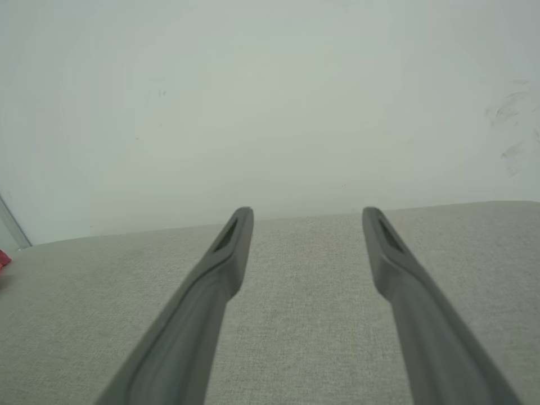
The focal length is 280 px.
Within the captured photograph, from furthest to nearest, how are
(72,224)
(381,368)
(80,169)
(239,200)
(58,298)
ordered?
(72,224) → (80,169) → (239,200) → (58,298) → (381,368)

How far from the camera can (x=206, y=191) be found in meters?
0.746

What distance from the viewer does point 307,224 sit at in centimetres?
46.7

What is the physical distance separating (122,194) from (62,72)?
0.325m

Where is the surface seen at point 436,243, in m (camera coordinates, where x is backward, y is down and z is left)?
(-0.338, 0.055, -0.221)

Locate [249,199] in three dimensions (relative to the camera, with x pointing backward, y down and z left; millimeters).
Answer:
(-725, -9, 52)

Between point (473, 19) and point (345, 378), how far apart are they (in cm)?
64.2

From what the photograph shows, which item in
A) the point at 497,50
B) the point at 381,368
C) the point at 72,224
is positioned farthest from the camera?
the point at 72,224

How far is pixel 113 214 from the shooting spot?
33.48 inches

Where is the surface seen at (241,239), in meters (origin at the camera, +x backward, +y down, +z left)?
(-0.096, 0.013, 0.010)

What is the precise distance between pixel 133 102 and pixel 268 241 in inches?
20.10

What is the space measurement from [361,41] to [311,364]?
56.8cm

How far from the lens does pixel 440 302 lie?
62 mm

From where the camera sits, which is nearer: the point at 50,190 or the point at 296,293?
the point at 296,293

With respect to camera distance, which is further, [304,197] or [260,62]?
[304,197]

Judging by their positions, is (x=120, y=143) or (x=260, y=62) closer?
(x=260, y=62)

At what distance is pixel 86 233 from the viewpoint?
0.910m

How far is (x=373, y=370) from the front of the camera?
0.702 ft

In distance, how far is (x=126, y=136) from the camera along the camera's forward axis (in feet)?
2.406

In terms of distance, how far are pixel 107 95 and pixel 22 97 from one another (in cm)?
25.3

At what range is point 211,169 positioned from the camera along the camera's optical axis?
0.716m

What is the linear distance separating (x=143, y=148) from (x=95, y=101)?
15.5 cm

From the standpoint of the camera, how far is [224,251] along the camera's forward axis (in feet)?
0.294
